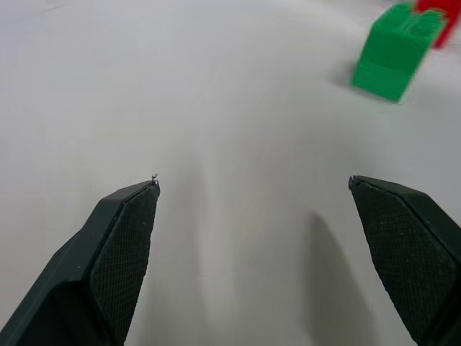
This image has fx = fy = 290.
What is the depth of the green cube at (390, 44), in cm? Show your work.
True span: about 3.1 cm
Edge pixels: (370, 32), (420, 62)
Apparent span = sqrt((420 - 370)^2 + (62 - 32)^2) = 58 px
Depth = focal length * true span / apparent span = 290 * 3.1 / 58 = 15.5 cm
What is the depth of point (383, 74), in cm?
16.3
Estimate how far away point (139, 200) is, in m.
0.083
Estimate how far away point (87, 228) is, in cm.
6.6
